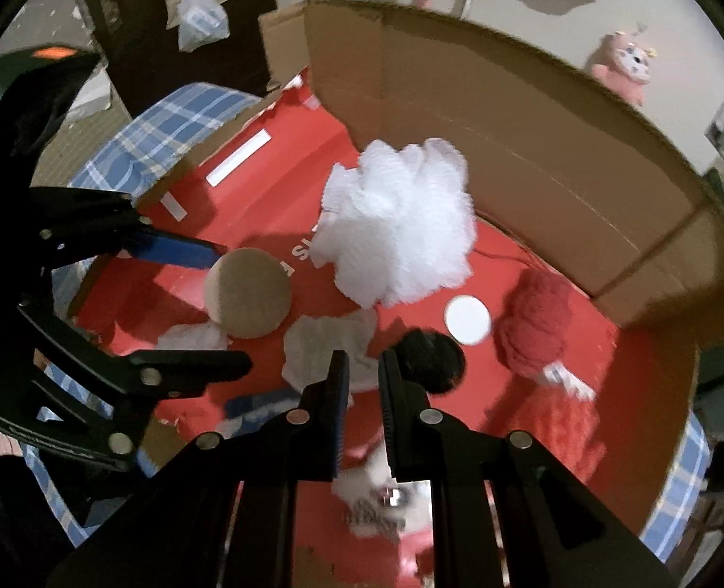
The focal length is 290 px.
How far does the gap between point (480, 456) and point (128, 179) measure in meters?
0.394

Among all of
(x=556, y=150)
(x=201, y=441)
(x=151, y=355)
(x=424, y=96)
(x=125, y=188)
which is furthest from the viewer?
(x=125, y=188)

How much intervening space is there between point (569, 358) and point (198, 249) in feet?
0.832

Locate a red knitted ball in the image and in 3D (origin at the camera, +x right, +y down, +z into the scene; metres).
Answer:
[535,329], at (0.103, 0.022, 0.152)

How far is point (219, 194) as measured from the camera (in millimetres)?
186

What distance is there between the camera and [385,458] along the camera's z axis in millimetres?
141

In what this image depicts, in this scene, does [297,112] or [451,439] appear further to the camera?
[297,112]

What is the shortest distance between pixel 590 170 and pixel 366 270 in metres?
0.140

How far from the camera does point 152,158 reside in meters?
0.253

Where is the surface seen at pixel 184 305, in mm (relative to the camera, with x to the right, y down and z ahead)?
(-124, 9, 178)

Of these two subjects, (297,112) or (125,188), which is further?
(125,188)

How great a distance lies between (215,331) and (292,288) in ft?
0.192

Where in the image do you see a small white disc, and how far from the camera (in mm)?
(468,322), 180 mm

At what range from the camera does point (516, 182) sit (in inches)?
6.33

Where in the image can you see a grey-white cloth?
(326,348)

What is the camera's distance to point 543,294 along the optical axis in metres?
0.159

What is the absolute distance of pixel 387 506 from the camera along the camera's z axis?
0.130 metres

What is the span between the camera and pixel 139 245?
122 mm

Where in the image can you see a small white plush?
(383,500)

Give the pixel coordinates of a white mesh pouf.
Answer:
(397, 229)

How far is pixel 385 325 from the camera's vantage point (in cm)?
17.9

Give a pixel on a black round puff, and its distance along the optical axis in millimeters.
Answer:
(430,362), 141 millimeters

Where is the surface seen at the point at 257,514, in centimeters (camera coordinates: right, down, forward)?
(-2.1, 4.5, 4.4)
